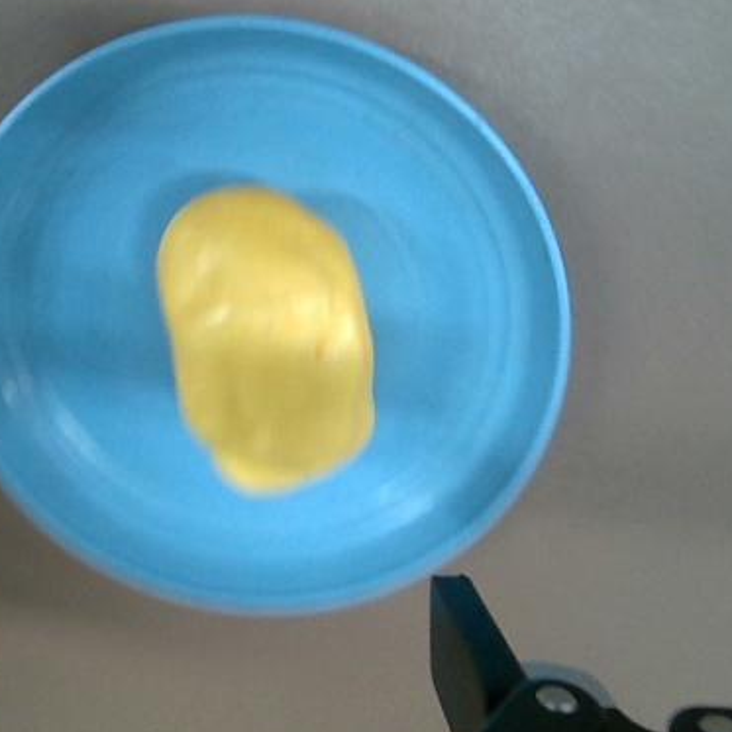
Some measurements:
If the photo were rotated 360 degrees, which side would the plate near (38, 314) end up on, left or right?

left

Which way does the plate near (38, 314) travel if it's shoved inward, toward the photo's middle, right or left?

right

